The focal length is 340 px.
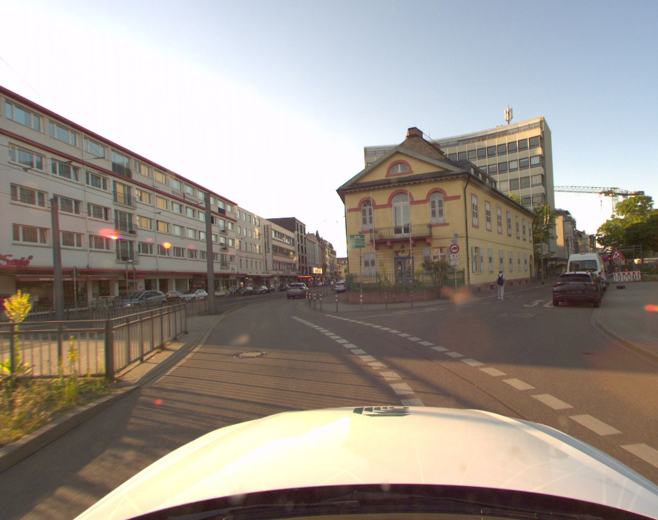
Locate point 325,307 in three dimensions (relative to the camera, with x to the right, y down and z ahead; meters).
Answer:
(-0.06, 2.65, 19.34)

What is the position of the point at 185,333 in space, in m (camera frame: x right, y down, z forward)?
(-4.28, 2.23, 11.05)

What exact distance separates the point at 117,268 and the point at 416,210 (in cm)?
2931

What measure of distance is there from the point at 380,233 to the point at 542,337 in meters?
20.0

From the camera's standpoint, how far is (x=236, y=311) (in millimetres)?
20248

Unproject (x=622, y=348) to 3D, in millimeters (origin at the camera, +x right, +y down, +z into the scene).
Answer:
(5662, 1675, 5758)

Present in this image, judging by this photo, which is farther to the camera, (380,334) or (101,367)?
(380,334)

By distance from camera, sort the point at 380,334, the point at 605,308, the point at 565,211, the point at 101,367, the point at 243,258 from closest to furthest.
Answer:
the point at 101,367 → the point at 380,334 → the point at 605,308 → the point at 243,258 → the point at 565,211

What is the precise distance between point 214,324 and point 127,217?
30776 millimetres

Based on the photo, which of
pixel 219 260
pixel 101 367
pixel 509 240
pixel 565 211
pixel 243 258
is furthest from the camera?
pixel 565 211

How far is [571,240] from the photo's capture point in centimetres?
6802

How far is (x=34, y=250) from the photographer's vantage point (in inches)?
1137

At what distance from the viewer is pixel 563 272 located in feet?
44.4

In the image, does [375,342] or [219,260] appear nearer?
[375,342]

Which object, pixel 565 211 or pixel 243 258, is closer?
pixel 243 258

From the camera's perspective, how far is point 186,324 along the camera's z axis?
37.1 ft

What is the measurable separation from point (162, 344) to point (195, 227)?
45.1m

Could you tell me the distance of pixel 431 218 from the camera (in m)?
25.3

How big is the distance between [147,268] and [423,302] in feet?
109

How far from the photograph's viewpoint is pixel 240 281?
6399cm

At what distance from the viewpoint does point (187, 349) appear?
805 centimetres

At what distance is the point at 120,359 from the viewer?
7170 mm

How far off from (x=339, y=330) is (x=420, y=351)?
12.4ft
